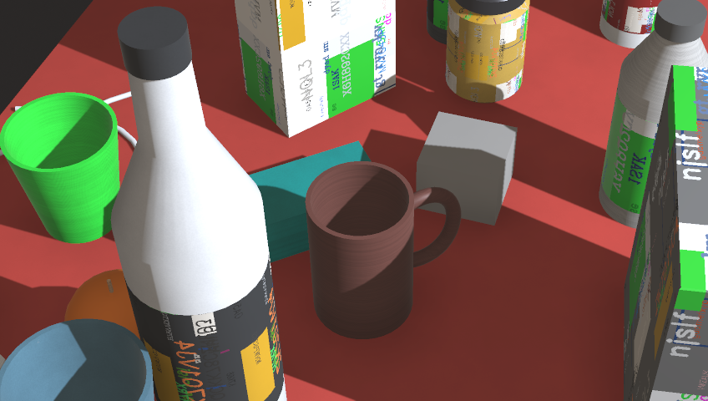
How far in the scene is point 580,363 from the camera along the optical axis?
74.8 cm

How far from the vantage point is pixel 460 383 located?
740 millimetres

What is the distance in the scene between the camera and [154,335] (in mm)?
615

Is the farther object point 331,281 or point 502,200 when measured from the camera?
point 502,200

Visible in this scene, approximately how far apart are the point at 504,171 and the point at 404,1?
0.252m

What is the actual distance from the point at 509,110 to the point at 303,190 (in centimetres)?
19.7

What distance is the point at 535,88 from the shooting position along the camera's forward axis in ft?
3.053

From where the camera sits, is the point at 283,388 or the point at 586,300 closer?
the point at 283,388

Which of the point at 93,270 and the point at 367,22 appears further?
the point at 367,22

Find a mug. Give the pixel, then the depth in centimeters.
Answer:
(370,266), 71.4 centimeters

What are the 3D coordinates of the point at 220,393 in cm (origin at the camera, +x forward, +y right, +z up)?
(64.3, -7.2, -10.4)

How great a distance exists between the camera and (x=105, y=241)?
83.1cm

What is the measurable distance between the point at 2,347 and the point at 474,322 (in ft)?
1.009

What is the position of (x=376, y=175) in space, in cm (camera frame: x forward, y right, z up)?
(74.4, 1.4, 1.6)

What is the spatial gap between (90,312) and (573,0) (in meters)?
0.512

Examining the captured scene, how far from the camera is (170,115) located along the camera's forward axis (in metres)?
0.527

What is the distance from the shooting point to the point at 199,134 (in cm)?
54.5

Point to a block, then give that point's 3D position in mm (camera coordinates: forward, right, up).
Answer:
(468, 164), at (809, 78, 24)

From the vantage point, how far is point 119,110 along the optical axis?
92.6cm
